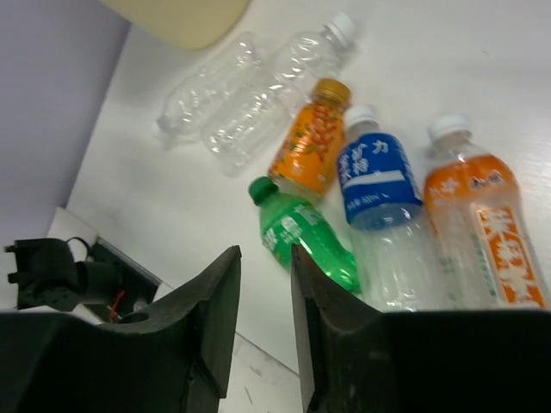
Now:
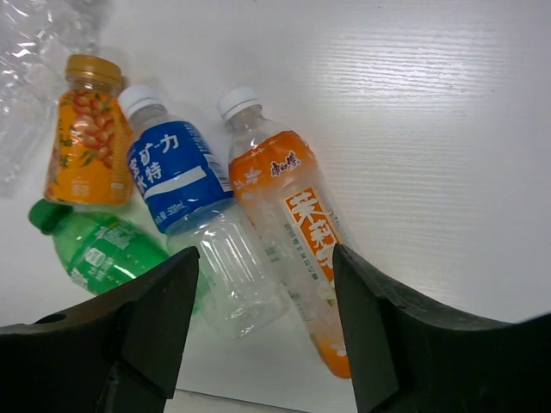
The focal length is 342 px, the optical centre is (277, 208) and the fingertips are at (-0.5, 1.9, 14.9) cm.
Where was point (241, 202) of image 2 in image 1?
[429, 210]
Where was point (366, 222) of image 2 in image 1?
out of view
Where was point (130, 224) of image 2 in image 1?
[319, 212]
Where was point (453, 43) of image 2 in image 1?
out of view
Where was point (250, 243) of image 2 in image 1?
[428, 249]
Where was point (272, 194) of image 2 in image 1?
[466, 205]
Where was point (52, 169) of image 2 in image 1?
[281, 154]
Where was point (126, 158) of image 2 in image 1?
[336, 157]
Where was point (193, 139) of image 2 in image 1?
[398, 150]
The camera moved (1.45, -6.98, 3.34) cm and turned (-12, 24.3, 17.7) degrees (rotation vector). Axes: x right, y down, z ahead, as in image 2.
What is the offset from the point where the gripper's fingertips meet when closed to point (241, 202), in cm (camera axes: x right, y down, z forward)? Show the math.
Match in image 1: (429, 210)
Lens distortion: small
Without the rotation = (429, 210) rotated by (12, -24.3, -17.7) degrees = (262, 118)
Shift in y = 118 - 202 = -84 px
Pixels from centre = 118 - 208 = -90 px
Depth = (focal length * move down - pixels from centre * move ahead) / shift = (342 * (-6.98) - (-90) * 3.34) / (-84) = (-2387.16 - (-300.6)) / (-84) = -2086.56 / (-84) = 24.8 cm
Right of the camera = (x - centre x) * depth / focal length = (241 - 277) * 24.8 / 342 = -2.6 cm
Down from the camera = (y - centre y) * depth / focal length = (202 - 208) * 24.8 / 342 = -0.4 cm
From the fingertips = (right, down, depth) - fingertips = (-2.6, -0.4, 24.8) - (-0.5, 1.9, 14.9) = (-2.1, -2.3, 9.9) cm
Between the fingers? no
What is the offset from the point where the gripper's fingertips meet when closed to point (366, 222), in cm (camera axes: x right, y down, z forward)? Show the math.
Match in image 1: out of view, so can't triangulate
Estimated depth: about 27.6 cm
Right of the camera = (x - centre x) * depth / focal length = (366 - 277) * 27.6 / 342 = 7.2 cm
Down from the camera = (y - centre y) * depth / focal length = (222 - 208) * 27.6 / 342 = 1.1 cm
From the fingertips = (right, down, depth) - fingertips = (7.2, 1.1, 27.6) - (-0.5, 1.9, 14.9) = (7.7, -0.8, 12.7) cm
Between the fingers? no
